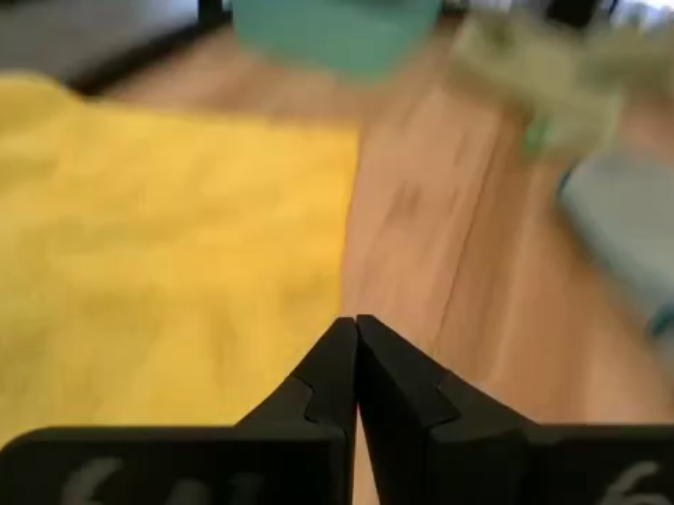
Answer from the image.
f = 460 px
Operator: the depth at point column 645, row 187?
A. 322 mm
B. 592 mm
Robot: A
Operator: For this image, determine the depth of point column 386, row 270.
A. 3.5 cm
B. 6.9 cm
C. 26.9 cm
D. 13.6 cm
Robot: C
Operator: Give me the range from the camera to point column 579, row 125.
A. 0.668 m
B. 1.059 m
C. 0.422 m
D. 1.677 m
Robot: C
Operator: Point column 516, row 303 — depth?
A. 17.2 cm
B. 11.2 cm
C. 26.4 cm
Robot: C
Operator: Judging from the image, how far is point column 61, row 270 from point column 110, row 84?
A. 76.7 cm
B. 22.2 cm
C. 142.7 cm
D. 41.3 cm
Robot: B
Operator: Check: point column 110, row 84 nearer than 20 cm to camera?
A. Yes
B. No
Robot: B
